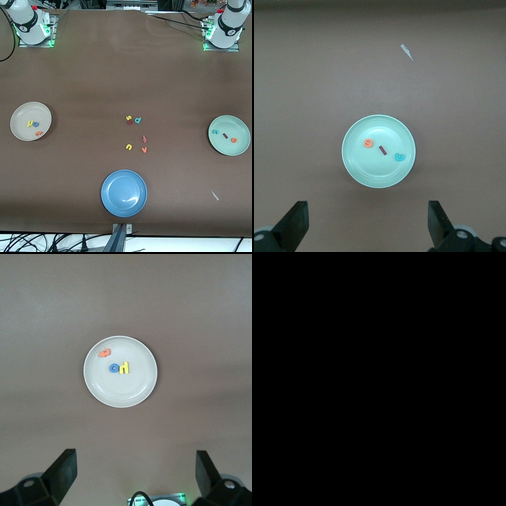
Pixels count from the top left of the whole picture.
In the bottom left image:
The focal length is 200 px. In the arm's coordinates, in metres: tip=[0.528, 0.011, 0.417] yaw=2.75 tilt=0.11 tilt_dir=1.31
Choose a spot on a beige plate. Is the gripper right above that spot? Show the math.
Beige plate: pixel (119, 391)
Going straight down, the gripper lands at: (143, 369)
Gap right in the picture ≈ -0.071 m
Gap up in the picture ≈ -0.065 m
Picture right, in the arm's axes = (cos(yaw), sin(yaw)) = (cos(2.75), sin(2.75)) = (-0.924, 0.382)
Picture up, in the arm's axes = (-sin(yaw), cos(yaw)) = (-0.382, -0.924)
Move = gap right × picture right + gap up × picture up = -0.071 × (-0.924, 0.382) + (-0.065) × (-0.382, -0.924) = (0.090, 0.033) m
New position = tip + move = (0.528, 0.011) + (0.090, 0.033) = (0.618, 0.044) m
Length of the move = √(0.090² + 0.033²) = 0.096 m
Lined up (within 0.02 m)? 0.096 ≥ 0.02, so no
